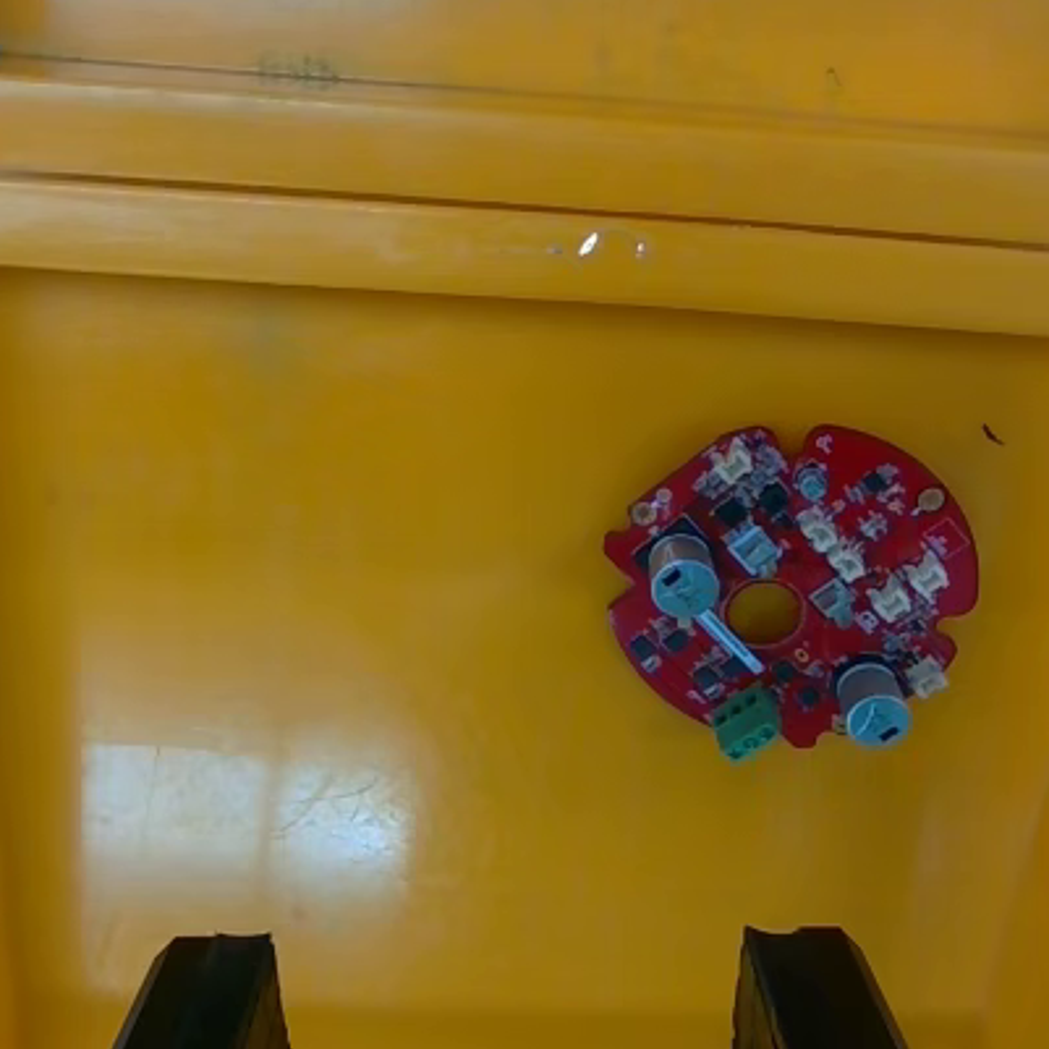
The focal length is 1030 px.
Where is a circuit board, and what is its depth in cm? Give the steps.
Pixel: (867, 548)
Opposite edges: (625, 653), (959, 508)
Size in pixels = sqrt((959 - 625)^2 + (653 - 508)^2) = 364 px
Actual size: about 9.1 cm
Distance = focal length * actual size / size in pixels = 1030 * 9.1 / 364 = 25.8 cm
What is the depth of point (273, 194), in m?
0.175
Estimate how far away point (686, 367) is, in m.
0.252
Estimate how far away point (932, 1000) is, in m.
0.324
